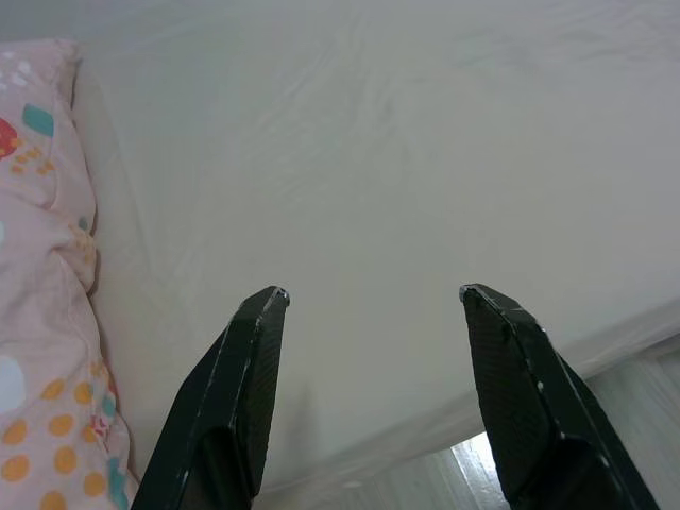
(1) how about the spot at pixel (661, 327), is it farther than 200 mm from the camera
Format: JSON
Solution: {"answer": true}
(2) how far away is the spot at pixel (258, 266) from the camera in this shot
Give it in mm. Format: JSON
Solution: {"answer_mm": 373}
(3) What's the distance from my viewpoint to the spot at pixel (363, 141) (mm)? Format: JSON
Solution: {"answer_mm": 413}
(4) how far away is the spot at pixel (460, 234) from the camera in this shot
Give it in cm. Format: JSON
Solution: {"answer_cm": 35.1}
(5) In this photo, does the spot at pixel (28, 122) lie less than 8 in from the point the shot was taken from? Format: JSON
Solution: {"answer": false}
